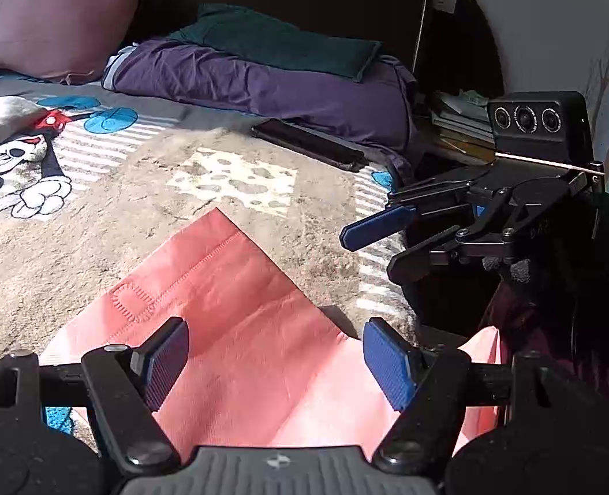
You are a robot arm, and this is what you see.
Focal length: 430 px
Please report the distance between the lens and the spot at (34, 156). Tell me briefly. Its depth is about 0.433 meters.
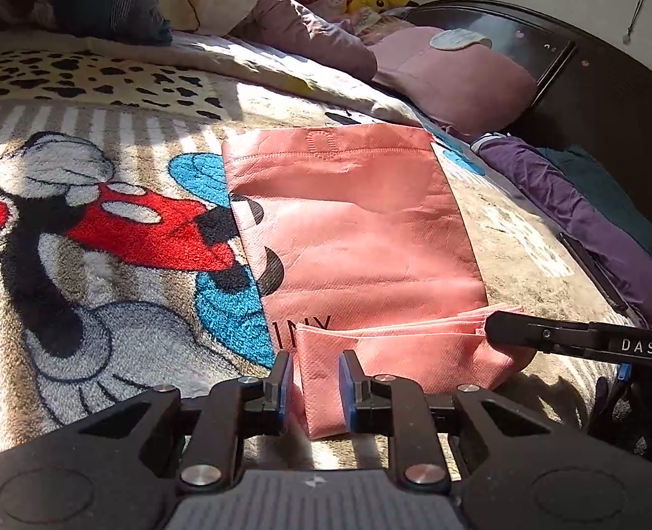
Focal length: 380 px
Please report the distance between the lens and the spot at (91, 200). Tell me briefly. Its depth is about 0.170 meters.
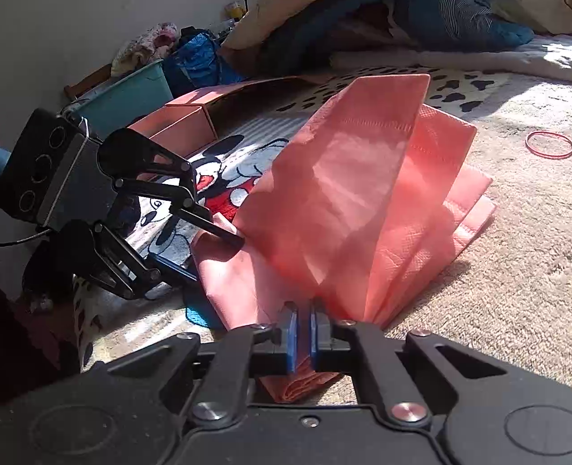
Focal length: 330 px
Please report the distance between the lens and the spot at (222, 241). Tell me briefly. Its depth is about 0.235 meters.
